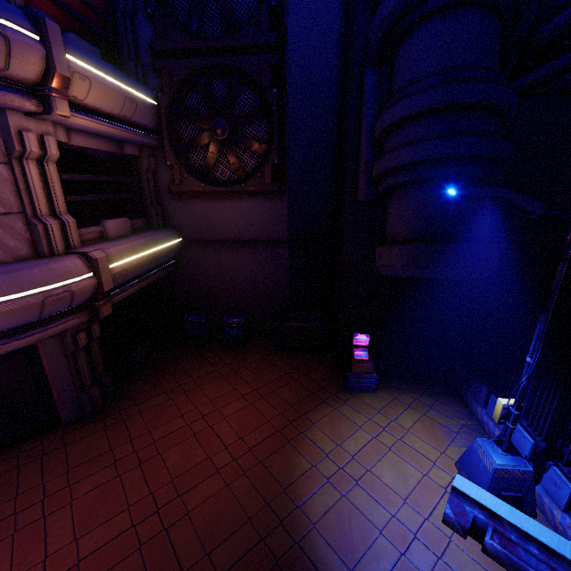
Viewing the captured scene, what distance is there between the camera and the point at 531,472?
5.46 meters

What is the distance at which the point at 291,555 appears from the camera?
16.5 ft

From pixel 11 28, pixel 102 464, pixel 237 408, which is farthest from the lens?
pixel 237 408

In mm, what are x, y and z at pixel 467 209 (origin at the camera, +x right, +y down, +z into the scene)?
(3711, -1559, 5836)

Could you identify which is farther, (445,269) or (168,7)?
(168,7)

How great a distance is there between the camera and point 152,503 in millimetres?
5879

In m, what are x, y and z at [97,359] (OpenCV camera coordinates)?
(-5.46, 2.14, 8.30)

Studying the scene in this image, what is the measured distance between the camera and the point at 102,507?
5820mm

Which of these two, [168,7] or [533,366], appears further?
[168,7]

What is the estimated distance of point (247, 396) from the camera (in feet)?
29.2

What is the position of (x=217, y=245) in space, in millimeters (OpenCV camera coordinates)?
(-2816, -1638, 11781)

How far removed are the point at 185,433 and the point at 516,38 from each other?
12492 millimetres

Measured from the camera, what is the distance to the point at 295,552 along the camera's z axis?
5074 millimetres

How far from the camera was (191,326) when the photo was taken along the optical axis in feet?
38.9

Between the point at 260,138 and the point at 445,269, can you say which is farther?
the point at 260,138

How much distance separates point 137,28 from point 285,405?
13225 millimetres

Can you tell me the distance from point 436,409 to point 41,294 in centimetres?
1034

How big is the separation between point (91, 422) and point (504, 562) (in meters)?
9.65

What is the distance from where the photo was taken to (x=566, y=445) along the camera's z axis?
6.50 m

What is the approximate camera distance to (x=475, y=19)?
5594mm

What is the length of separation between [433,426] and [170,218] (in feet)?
37.8

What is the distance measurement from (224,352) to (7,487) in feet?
21.2

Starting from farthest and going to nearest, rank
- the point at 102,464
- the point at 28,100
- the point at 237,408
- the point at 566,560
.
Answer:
1. the point at 237,408
2. the point at 102,464
3. the point at 28,100
4. the point at 566,560
